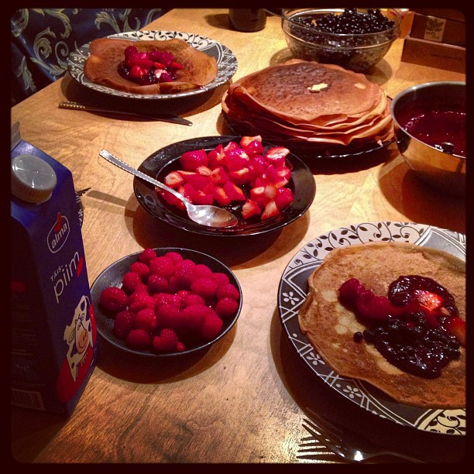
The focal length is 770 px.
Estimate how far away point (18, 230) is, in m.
0.59
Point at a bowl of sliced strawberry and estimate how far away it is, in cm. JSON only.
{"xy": [228, 183], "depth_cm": 93.7}
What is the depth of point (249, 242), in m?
0.91
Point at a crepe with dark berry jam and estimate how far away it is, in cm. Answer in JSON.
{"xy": [391, 320], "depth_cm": 75.3}
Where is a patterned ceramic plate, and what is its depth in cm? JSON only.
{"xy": [315, 361], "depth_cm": 72.0}
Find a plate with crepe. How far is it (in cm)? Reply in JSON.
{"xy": [348, 324], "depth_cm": 76.8}
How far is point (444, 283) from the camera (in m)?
0.82
